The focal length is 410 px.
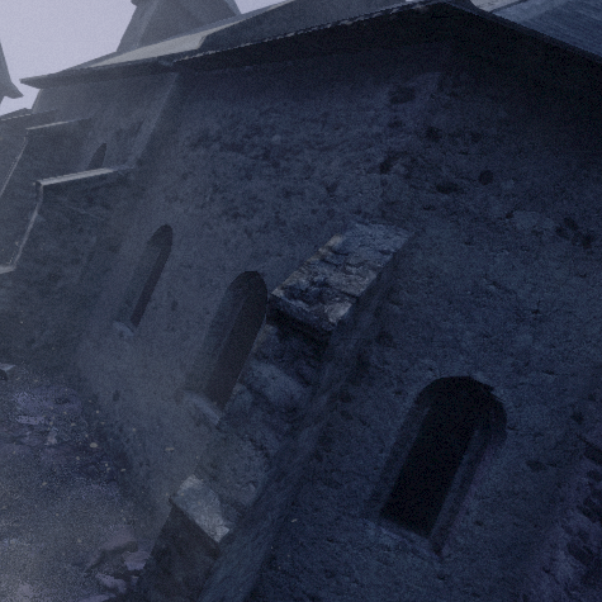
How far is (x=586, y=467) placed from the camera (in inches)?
161

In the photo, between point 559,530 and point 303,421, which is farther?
point 559,530

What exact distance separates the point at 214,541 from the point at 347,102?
16.5ft

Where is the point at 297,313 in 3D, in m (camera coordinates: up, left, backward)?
(-0.11, 0.03, -3.47)

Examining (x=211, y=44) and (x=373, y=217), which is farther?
(x=211, y=44)

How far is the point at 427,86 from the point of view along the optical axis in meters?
4.43

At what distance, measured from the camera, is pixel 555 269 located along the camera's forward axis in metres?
4.27

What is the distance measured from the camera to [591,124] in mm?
4230

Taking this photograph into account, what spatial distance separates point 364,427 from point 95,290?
6.65 m

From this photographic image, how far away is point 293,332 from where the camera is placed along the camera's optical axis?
3513mm

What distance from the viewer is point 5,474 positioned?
5410 mm

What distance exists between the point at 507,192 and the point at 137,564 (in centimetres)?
580

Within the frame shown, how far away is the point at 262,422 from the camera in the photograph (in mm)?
3467

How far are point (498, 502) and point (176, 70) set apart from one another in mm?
9090

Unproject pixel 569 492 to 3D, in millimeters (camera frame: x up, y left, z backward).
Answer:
(-1963, -2764, -4134)

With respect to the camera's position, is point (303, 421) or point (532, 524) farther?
point (532, 524)

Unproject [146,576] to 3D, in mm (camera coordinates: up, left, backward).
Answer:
(-2339, 1314, -3512)

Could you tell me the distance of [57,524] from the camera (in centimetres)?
512

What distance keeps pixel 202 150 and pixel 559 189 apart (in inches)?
226

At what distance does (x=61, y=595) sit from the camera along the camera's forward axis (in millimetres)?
4217

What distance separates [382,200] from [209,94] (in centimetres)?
517

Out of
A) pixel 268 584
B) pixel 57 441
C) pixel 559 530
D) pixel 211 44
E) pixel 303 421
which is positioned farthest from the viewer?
pixel 211 44

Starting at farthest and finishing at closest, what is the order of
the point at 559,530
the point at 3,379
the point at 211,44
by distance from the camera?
the point at 211,44 → the point at 3,379 → the point at 559,530
